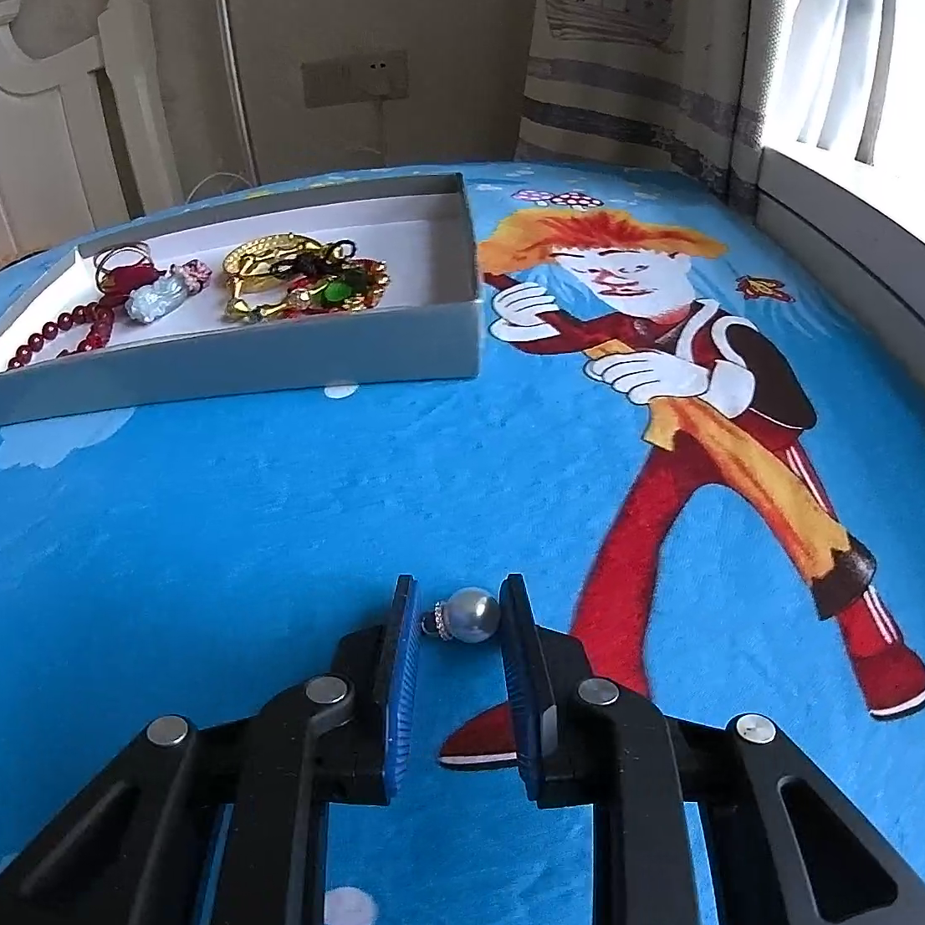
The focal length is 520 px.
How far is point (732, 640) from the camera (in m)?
0.119
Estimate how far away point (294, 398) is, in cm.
18.9
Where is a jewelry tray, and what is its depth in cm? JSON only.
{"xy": [411, 222], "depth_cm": 29.6}
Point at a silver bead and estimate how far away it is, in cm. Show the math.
Pixel: (472, 615)
Endpoints: (461, 590), (461, 641)
Size in the image = 641 - 590 = 51 px
Physical size ≈ 1.2 cm
Distance from the camera = focal length * physical size / size in the image = 520 * 1.2 / 51 = 12.2 cm
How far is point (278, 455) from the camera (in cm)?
17.0
